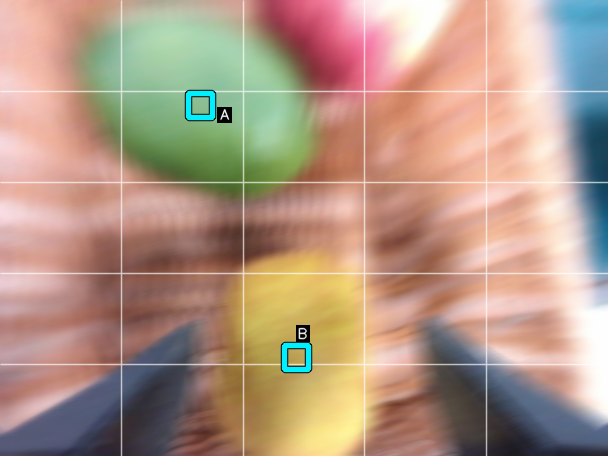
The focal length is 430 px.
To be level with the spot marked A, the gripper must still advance 3.8 centimetres.
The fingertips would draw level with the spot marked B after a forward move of 1.0 centimetres.
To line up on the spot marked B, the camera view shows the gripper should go down.
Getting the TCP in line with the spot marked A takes 3.6 centimetres left and 6.0 centimetres up.
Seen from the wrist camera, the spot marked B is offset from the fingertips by 0.6 centimetres left.
